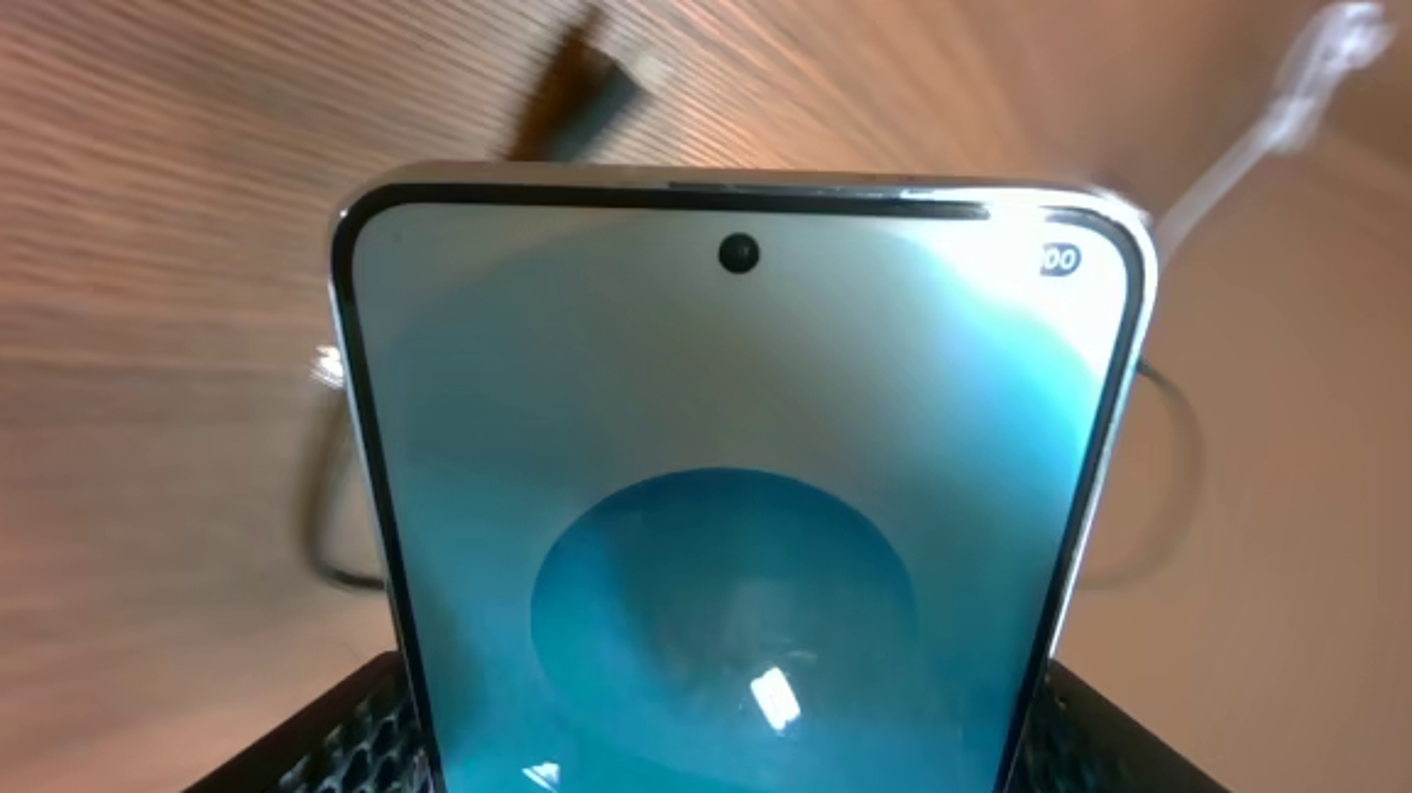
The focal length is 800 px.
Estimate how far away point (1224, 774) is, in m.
0.805
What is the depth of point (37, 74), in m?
0.106
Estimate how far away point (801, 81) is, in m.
0.217
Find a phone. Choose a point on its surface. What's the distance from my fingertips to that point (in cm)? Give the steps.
Where the fingertips would meet: pixel (713, 696), depth ≈ 9.5 cm
Phone: pixel (737, 390), depth ≈ 7.1 cm
Forward = object depth - fingertip depth = 7.1 - 9.5 = -2.4 cm
Right of the fingertips ≈ 0.2 cm
Down from the fingertips ≈ -3.6 cm
Straight-line distance = sqrt(forward^2 + right^2 + down^2) = sqrt((-2.4)^2 + 0.2^2 + (-3.6)^2) = 4.3 cm
